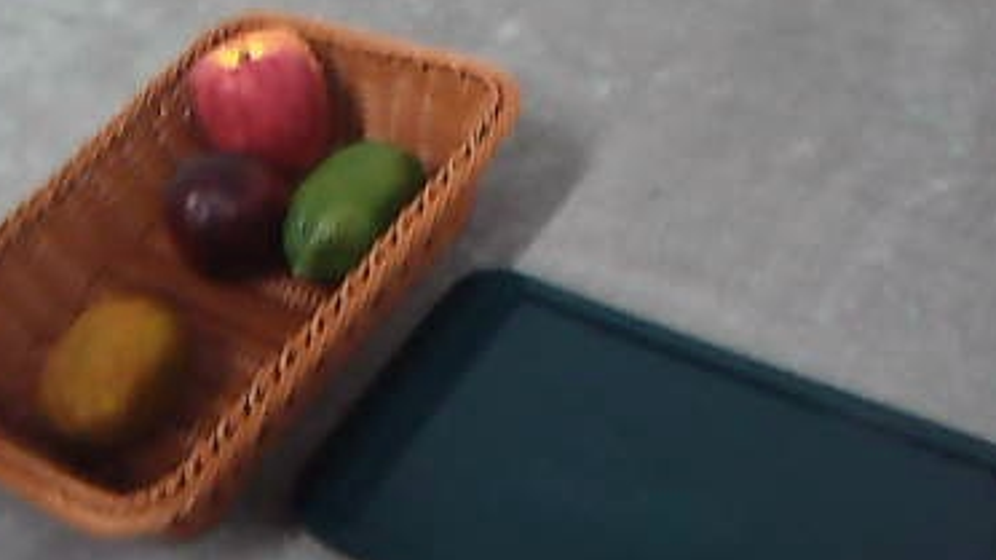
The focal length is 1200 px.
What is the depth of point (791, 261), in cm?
54.8
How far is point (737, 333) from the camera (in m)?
0.53
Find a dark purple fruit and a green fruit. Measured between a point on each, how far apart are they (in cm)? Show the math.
Dark purple fruit: at (226, 199), depth: about 55.3 cm
Green fruit: at (352, 196), depth: about 54.3 cm
Difference across the image: about 5.8 cm
Depth difference = 55.3 - 54.3 = 1.0 cm
Distance = sqrt(difference across the image^2 + depth difference^2) = sqrt(5.8^2 + 1.0^2) = 5.9 cm
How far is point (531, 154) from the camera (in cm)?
62.7
